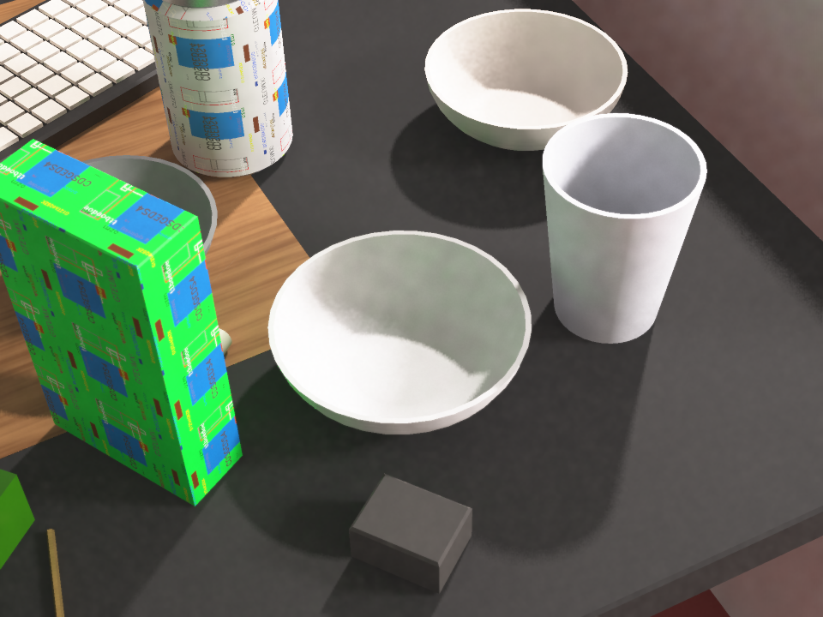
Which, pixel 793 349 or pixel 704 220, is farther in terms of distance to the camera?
pixel 704 220

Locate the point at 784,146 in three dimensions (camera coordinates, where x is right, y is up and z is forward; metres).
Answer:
(0.272, 0.118, 0.935)

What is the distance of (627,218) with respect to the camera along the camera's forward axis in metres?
0.624

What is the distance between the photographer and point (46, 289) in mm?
577

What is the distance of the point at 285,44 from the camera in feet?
2.985

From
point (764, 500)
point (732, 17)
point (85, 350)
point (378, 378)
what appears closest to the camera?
point (85, 350)

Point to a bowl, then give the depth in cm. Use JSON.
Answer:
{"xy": [523, 75], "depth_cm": 86.8}

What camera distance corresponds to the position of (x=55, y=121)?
0.831 metres

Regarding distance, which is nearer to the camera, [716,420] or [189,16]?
[716,420]

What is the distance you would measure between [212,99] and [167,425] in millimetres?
241

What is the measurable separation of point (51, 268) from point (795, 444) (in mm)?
377

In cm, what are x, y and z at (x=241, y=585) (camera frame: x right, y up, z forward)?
(-8.0, -13.1, 60.6)

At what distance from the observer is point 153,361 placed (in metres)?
0.561

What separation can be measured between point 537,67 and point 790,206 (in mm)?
231

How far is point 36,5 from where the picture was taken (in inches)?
36.38

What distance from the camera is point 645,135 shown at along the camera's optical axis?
0.681 meters

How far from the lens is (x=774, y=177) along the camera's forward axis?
960mm

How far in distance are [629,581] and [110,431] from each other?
264 mm
